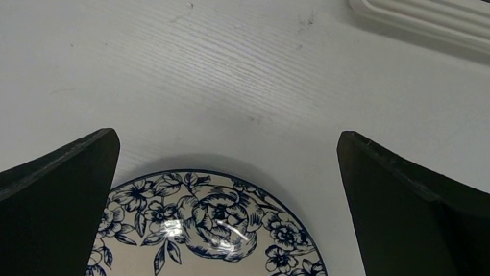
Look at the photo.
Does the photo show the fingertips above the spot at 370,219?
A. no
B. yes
B

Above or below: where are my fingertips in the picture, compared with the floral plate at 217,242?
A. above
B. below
A

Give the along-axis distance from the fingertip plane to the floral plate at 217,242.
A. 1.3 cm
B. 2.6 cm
A

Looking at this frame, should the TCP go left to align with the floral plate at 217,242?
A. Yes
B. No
A

